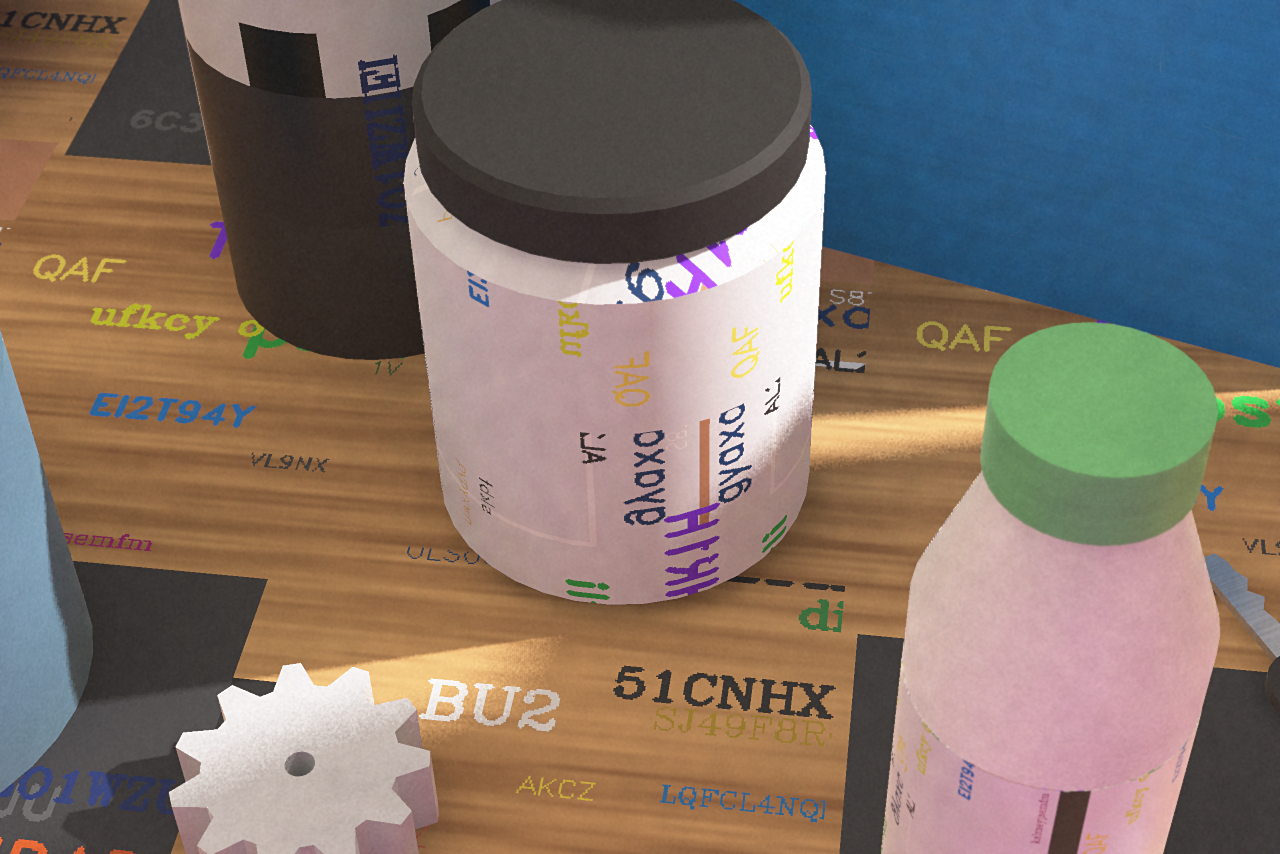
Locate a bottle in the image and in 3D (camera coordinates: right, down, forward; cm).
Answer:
(1062, 611), at (5.8, 2.5, 28.3)

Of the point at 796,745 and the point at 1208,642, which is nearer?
the point at 1208,642

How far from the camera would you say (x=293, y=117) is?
447 mm

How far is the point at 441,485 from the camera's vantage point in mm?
456

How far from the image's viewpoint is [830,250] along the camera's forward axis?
52.1 cm

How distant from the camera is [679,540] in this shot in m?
0.419

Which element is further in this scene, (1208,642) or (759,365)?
(759,365)

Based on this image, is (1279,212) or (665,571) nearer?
(665,571)

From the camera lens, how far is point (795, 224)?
0.387 m

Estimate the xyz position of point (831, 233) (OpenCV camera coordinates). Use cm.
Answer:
(4.8, -4.8, 51.8)

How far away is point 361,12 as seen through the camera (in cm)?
42.8

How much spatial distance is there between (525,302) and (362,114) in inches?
3.55

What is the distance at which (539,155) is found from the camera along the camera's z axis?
372mm

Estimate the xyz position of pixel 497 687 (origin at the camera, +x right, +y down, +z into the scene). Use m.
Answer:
(-0.029, 0.053, 0.423)

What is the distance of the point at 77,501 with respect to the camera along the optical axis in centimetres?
46.3

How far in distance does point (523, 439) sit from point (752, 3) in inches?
5.38

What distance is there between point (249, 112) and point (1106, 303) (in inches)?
8.06

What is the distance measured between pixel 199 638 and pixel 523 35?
0.143 meters
